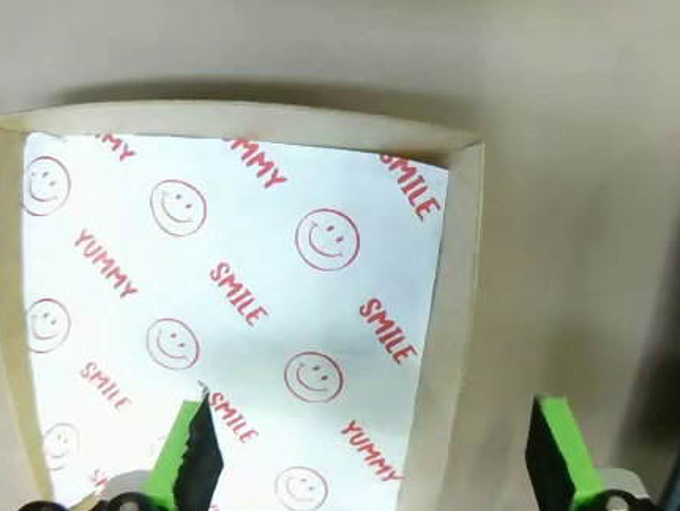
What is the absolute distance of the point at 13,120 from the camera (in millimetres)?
138

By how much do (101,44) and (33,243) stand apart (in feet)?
0.222

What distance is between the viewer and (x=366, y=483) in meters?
0.178

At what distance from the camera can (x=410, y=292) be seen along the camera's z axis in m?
0.157

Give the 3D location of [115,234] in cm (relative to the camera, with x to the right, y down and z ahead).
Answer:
(-6.8, -0.6, 16.6)

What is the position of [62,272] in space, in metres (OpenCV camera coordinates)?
(-0.090, 0.005, 0.171)

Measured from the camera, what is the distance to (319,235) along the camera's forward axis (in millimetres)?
156

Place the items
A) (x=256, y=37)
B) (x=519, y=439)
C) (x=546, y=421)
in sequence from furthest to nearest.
(x=519, y=439) > (x=256, y=37) > (x=546, y=421)

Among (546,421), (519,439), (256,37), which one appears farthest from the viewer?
(519,439)

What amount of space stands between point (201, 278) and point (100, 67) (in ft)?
0.229

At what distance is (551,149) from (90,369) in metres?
0.160

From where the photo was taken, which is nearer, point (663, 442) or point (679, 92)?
point (679, 92)

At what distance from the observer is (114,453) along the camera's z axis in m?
0.190

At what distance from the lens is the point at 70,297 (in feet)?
0.570

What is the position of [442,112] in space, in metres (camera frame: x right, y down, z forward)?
(0.026, -0.037, 0.142)

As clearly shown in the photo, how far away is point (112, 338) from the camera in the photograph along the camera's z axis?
176 millimetres

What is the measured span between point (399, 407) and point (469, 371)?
2.4 cm

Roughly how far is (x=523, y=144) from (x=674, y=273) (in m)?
0.059

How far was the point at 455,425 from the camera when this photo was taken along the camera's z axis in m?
0.167

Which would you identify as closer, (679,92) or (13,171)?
(679,92)

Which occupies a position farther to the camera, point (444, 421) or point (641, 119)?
point (444, 421)

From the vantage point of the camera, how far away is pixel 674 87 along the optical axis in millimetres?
130

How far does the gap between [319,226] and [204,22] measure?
0.212 ft
